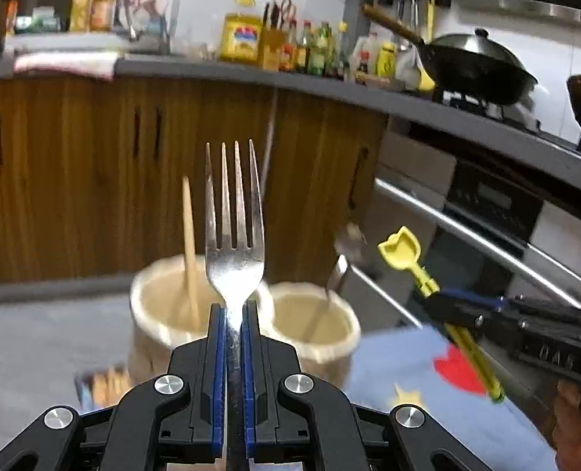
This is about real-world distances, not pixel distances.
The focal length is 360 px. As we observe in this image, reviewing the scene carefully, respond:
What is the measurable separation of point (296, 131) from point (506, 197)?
2.141 ft

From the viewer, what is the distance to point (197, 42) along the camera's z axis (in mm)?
1301

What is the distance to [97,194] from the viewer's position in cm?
93.6

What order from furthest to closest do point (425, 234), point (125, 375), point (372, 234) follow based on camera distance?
point (372, 234) → point (425, 234) → point (125, 375)

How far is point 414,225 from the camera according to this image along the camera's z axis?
0.706 m

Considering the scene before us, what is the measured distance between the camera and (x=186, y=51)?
4.068 ft

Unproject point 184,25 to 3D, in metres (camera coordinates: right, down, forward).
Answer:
(-0.419, -0.891, 1.278)

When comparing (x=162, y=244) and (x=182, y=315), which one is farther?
(x=162, y=244)

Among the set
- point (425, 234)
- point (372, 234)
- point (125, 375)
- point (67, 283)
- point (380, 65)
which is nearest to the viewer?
point (125, 375)

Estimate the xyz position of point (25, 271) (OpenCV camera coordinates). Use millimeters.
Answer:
(-829, 122, 904)

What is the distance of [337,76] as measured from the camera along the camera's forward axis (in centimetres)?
128.9

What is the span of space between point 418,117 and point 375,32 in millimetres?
983

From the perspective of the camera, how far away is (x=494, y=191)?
0.548 m

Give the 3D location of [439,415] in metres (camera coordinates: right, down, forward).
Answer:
(0.168, 0.192, 0.330)

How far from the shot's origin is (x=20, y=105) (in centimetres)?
69.6

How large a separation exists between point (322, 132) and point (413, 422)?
0.909m

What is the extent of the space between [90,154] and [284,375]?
0.998 meters

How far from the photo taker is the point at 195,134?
102.2cm

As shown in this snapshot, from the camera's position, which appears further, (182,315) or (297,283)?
(297,283)

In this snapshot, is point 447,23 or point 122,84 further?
point 447,23

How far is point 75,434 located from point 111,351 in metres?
1.027

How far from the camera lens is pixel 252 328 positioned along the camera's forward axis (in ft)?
0.346

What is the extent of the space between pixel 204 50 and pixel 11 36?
2.703 ft
